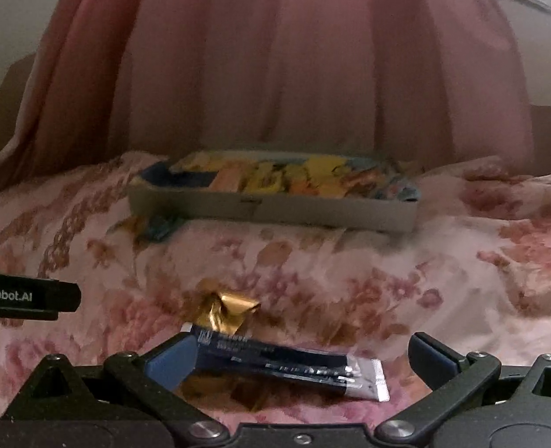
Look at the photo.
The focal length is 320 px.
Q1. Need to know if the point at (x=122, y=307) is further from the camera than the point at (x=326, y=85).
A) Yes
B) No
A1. B) No

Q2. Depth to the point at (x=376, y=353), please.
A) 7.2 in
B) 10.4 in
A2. B) 10.4 in

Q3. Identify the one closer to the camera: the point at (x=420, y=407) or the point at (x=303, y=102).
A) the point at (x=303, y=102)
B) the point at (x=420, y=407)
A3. B) the point at (x=420, y=407)

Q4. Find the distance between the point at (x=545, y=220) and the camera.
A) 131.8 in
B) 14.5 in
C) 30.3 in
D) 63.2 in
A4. B) 14.5 in

